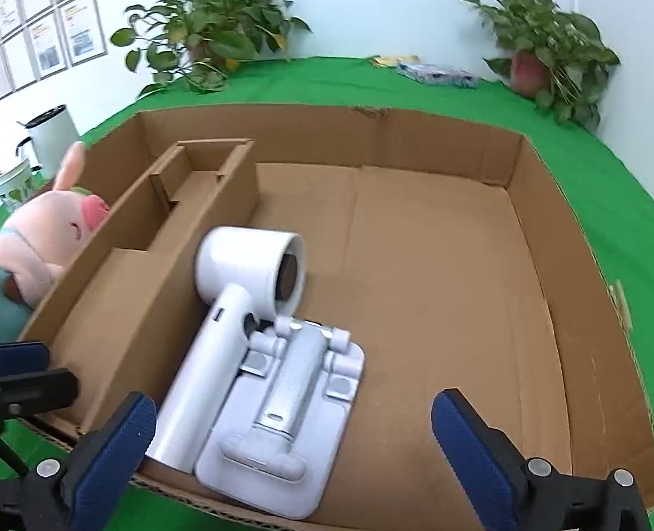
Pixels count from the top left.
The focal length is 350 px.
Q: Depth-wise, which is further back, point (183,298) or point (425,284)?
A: point (425,284)
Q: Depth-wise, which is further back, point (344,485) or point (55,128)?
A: point (55,128)
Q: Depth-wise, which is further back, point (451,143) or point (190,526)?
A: point (451,143)
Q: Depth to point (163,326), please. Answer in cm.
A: 18.8
